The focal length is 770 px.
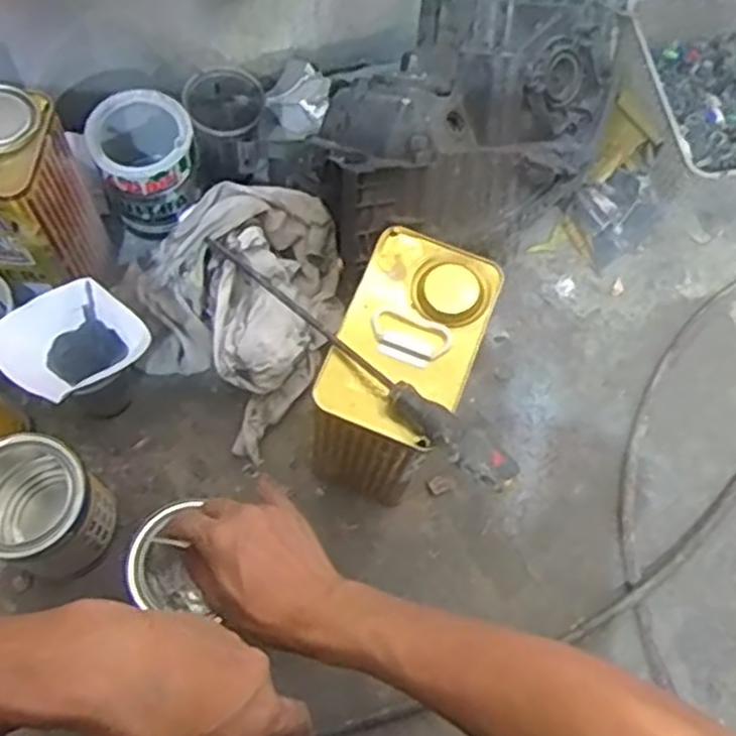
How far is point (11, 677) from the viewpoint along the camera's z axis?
0.33 metres

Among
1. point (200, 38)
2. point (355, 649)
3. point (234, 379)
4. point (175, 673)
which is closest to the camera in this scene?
point (175, 673)

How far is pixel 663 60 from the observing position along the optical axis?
1.01m

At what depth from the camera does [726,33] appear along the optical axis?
101.9cm

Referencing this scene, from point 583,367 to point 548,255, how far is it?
0.477 feet

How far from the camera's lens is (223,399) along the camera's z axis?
813mm

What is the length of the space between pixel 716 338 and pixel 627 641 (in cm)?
36.0

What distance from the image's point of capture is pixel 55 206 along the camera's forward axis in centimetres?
72.4

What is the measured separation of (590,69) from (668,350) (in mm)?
339

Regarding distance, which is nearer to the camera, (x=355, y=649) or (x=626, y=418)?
(x=355, y=649)

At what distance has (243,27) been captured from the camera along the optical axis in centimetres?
90.5

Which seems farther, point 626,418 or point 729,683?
point 626,418

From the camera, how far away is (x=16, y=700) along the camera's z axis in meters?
0.32

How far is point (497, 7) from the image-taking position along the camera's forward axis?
81.6 centimetres

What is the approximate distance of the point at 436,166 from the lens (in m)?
0.80

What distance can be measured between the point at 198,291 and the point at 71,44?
0.30 metres

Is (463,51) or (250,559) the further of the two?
(463,51)

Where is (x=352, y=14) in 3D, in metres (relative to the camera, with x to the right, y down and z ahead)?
(-0.019, -0.439, 0.957)

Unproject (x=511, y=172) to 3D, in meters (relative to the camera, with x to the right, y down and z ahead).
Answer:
(0.156, -0.211, 0.835)

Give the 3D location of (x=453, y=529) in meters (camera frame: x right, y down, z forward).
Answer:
(0.087, 0.166, 0.790)

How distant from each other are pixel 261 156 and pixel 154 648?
60.6 cm

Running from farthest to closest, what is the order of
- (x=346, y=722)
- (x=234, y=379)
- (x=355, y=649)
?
1. (x=234, y=379)
2. (x=346, y=722)
3. (x=355, y=649)

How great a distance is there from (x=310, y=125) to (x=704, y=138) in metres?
0.48
